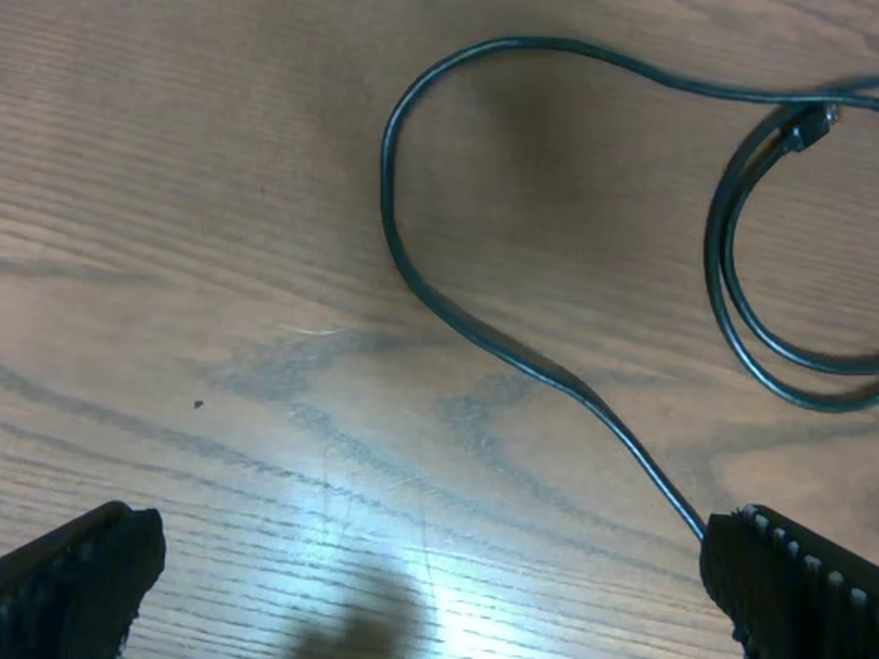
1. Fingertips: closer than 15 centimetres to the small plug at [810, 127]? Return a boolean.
False
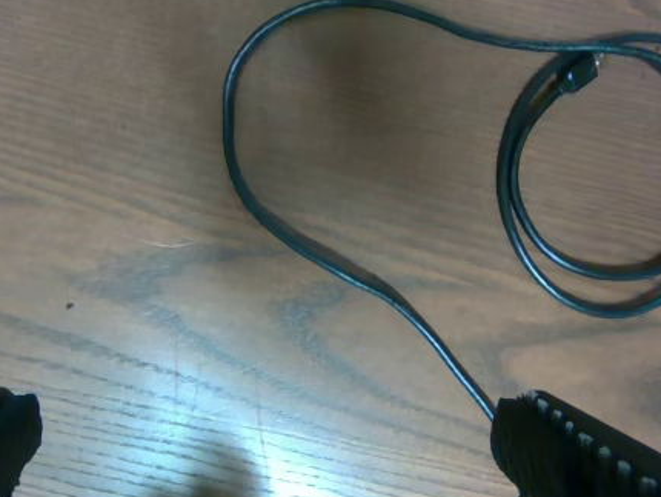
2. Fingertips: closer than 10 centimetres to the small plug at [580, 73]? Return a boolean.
False
